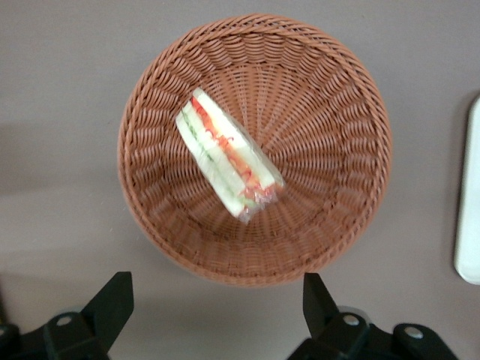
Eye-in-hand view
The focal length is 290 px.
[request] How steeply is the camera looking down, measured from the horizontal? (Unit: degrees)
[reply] 77
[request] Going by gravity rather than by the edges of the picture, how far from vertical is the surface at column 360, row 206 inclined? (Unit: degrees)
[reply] 25
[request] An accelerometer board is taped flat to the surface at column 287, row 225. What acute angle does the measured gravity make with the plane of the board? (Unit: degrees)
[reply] 81
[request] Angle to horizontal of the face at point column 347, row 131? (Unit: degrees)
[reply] 63
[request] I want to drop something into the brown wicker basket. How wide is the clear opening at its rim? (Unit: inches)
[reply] 10.7
